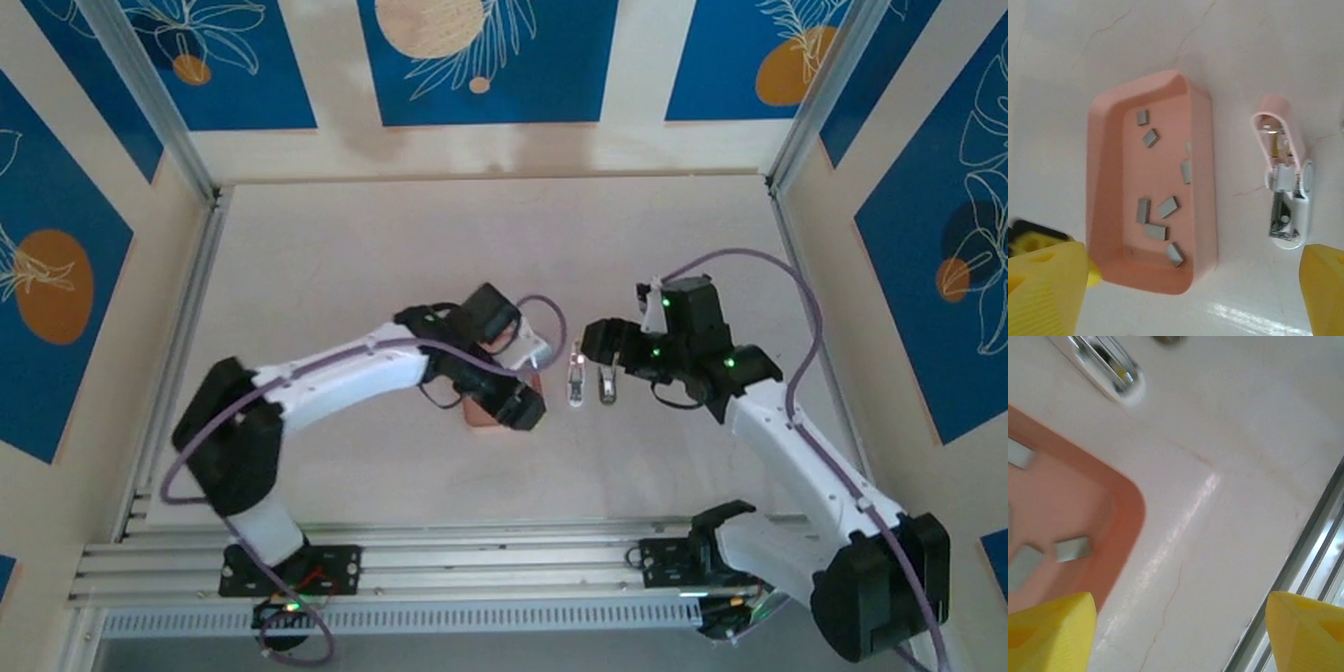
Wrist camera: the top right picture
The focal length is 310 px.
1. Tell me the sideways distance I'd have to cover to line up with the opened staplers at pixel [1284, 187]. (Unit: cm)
right 6.3 centimeters
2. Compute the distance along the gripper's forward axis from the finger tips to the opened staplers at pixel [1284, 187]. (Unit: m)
0.112 meters
